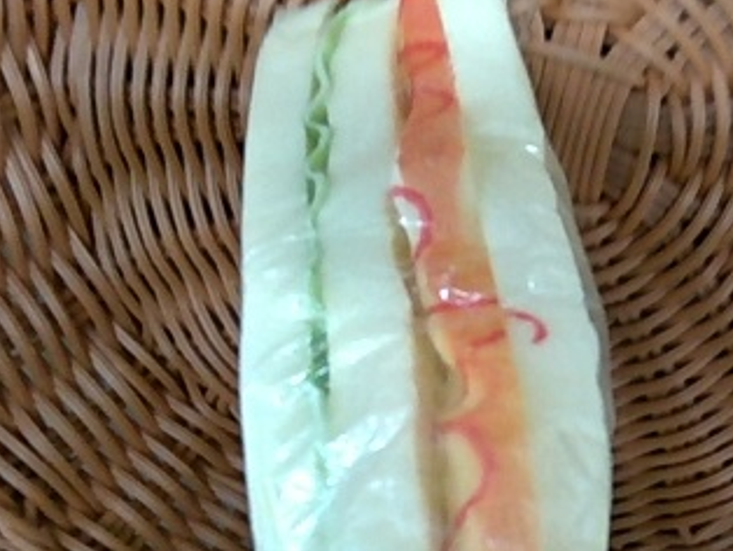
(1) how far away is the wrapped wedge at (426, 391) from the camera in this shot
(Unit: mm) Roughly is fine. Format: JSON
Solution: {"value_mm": 120}
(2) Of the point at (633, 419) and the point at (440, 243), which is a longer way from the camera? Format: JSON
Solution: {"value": "point at (633, 419)"}
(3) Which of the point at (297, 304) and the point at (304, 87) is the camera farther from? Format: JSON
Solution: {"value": "point at (304, 87)"}
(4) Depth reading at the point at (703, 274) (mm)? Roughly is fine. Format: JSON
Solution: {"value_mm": 193}
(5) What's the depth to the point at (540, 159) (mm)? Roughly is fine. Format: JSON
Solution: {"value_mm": 138}
